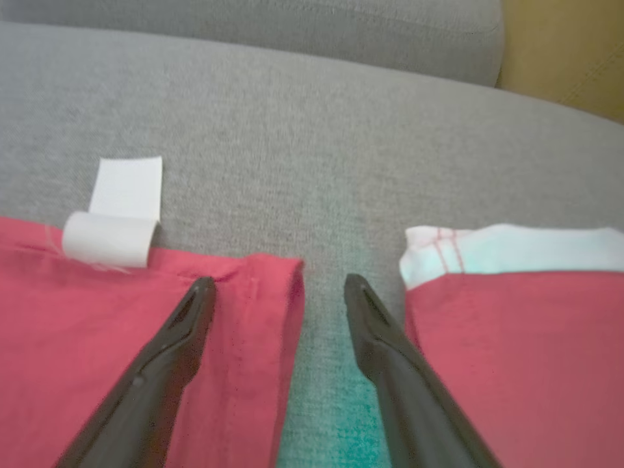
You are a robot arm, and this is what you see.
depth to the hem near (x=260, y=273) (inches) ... 4.0
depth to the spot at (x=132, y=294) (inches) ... 3.8
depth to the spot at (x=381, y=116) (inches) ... 7.5
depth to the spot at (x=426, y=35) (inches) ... 13.2
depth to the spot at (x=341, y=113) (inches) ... 7.3
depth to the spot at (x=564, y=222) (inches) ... 6.8
